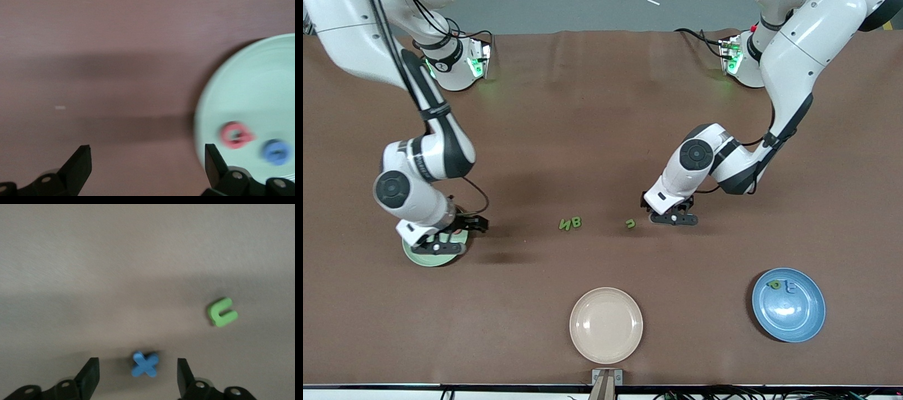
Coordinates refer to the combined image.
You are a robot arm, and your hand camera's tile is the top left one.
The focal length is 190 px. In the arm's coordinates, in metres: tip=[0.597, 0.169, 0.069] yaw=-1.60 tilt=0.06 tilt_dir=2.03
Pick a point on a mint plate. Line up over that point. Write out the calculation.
Mint plate: at (279, 81)
Spot straight below the gripper: (154, 117)
Offset right in the image ≈ 0.146 m
Offset up in the image ≈ 0.045 m
Image right, in the arm's axes = (cos(yaw), sin(yaw)) = (cos(-1.60), sin(-1.60)) = (-0.029, -1.000)
Image up, in the arm's axes = (-sin(yaw), cos(yaw)) = (1.000, -0.029)
Move = offset right × image right + offset up × image up = 0.146 × (-0.029, -1.000) + 0.045 × (1.000, -0.029) = (0.041, -0.147) m
Goal = tip + move = (0.597, 0.169) + (0.041, -0.147) = (0.638, 0.022) m
Distance to move = √(0.041² + (-0.147)²) = 0.153 m
Lined up to begin with (within 0.02 m)? 0.153 ≥ 0.02, so no
